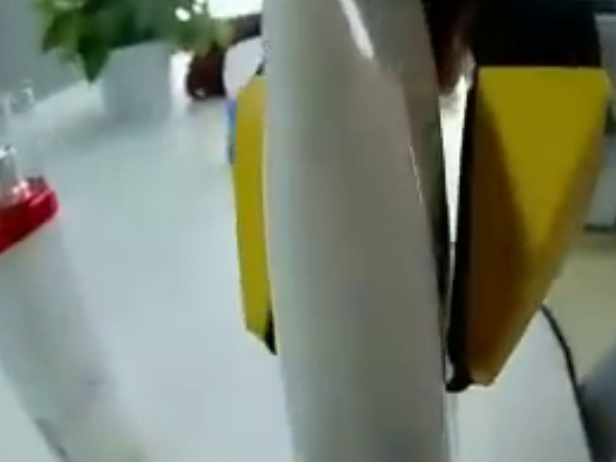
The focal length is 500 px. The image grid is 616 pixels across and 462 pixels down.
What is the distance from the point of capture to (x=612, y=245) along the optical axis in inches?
70.15

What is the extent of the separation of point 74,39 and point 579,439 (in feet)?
2.865

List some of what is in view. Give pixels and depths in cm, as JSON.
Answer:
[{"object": "white cream tube", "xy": [356, 304], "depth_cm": 6.3}, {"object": "red-collared pump bottle", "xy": [29, 304], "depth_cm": 15.1}]

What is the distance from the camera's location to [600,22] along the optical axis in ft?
0.292

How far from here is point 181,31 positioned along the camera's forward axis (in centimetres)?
80.7

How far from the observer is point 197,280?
1.125 ft

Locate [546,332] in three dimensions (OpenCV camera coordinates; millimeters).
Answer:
(138, 57, 265)

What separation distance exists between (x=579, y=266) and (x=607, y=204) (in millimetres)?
391

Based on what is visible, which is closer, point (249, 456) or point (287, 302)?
point (287, 302)

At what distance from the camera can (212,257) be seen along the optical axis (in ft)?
1.214

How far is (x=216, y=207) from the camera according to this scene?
0.453 metres

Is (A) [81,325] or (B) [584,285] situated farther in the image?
(B) [584,285]

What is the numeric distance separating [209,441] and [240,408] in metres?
0.025

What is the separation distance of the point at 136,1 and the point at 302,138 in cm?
80.9

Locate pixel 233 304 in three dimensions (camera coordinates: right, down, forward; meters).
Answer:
(-0.048, 0.046, 0.316)

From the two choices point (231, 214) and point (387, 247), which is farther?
point (231, 214)

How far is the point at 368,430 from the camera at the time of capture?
0.066m

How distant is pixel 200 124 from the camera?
732mm
